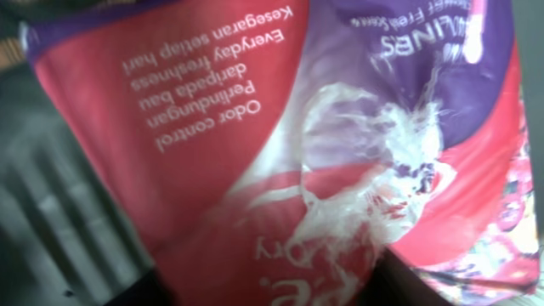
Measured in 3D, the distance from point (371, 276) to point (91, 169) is 11.8 cm.
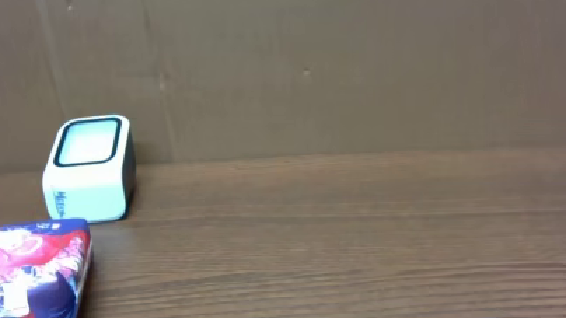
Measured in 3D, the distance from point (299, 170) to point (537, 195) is 26.8 cm.
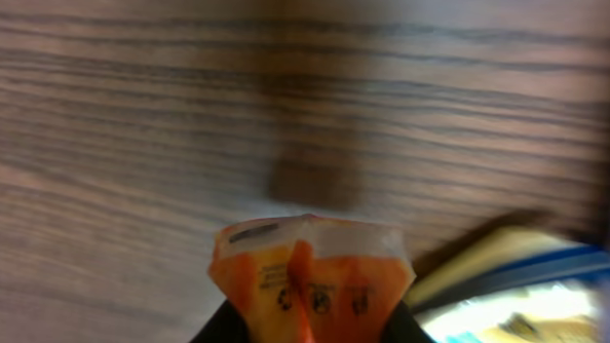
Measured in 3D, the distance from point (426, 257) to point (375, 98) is 7.5 cm.
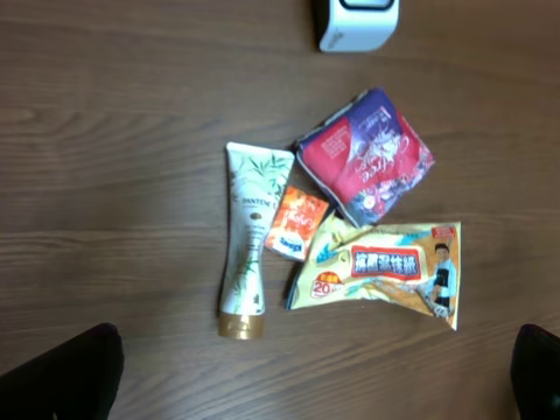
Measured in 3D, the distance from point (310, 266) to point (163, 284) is 16.4 cm.
